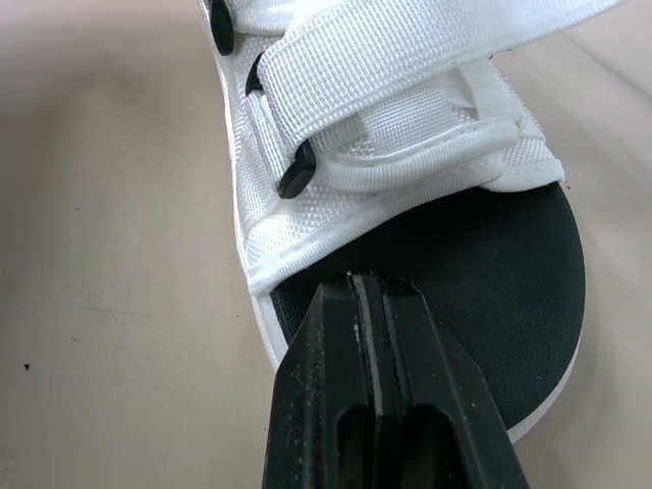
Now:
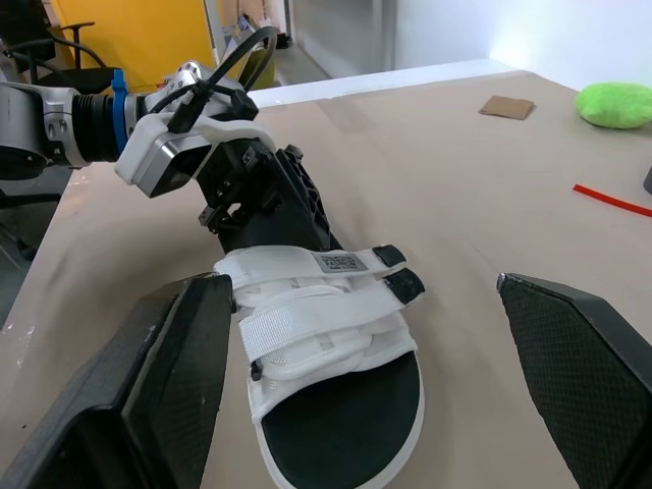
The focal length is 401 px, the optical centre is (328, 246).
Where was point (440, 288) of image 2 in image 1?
[543, 101]
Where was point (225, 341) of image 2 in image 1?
on the gripper
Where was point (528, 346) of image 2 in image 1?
on the gripper
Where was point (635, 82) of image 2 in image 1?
out of view
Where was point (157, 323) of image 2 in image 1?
on the gripper
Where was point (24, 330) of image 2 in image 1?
out of view
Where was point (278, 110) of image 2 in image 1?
out of view
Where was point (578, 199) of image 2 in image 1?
out of view
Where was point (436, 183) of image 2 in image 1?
out of view
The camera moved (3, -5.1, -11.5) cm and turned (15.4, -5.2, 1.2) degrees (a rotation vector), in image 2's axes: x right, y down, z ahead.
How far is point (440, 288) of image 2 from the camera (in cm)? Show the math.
In image 1: (543, 101)
Lens distortion: small
Corrected for the turn = (543, 101) rotated by (-15.4, 5.2, -1.2) degrees = (575, 206)
Parallax in x = 575 − 440 = 135 px
Pixels from centre = 575 − 328 = 247 px
Depth = (focal length × move right − pixels from centre × move ahead) ÷ parallax = (401 × 3 − 247 × (-11.5)) ÷ 135 = (1203 − (-2840.5)) ÷ 135 = 4043.5 ÷ 135 = 30.0 cm
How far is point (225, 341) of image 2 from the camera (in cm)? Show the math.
In image 1: it moves with the camera, so can't triangulate
Estimated depth ≈ 9.3 cm
